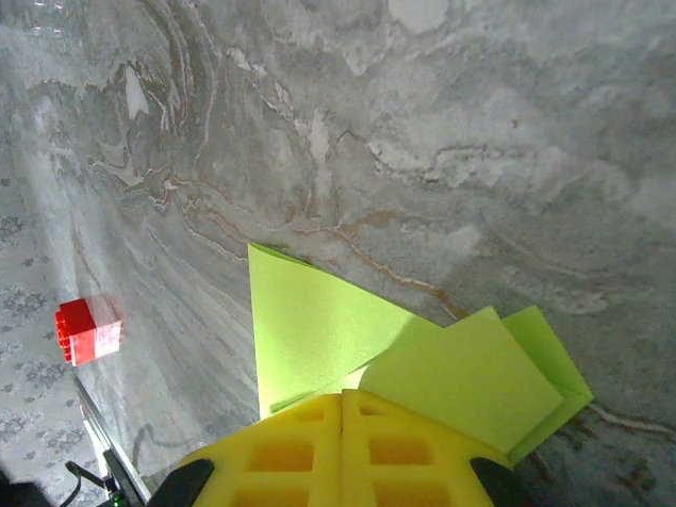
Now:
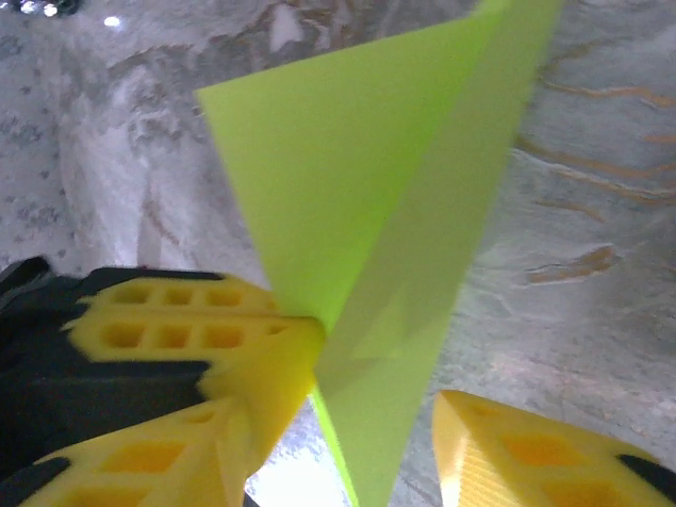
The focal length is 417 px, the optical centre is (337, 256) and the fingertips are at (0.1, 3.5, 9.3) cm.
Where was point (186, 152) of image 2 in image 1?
[91, 200]
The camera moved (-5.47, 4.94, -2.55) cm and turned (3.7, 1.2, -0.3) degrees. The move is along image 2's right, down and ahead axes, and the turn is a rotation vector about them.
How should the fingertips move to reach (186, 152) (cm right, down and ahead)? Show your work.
In image 1: (91, 200)
Lens distortion: small
With the camera's turn undone = (91, 200) rotated by (-3.7, -1.2, 0.3) degrees = (81, 225)
Shift in x = 81 - 186 = -105 px
Pixels from centre = 81 - 337 = -256 px
Depth = (focal length · move right - pixels from centre · move ahead) / shift = (417 · (-5.47) - (-256) · (-2.55)) / (-105) = (-2280.99 - 652.8) / (-105) = -2933.79 / (-105) = 27.9 cm
Right of the camera = (x - centre x) · depth / focal length = (186 - 337) · 27.9 / 417 = -10.1 cm
Down from the camera = (y - centre y) · depth / focal length = (152 - 256) · 27.9 / 417 = -7.0 cm
Offset = (right, down, depth) - fingertips = (-10.1, -7.0, 27.9) - (0.1, 3.5, 9.3) = (-10.2, -10.5, 18.6) cm
Between the fingers? no
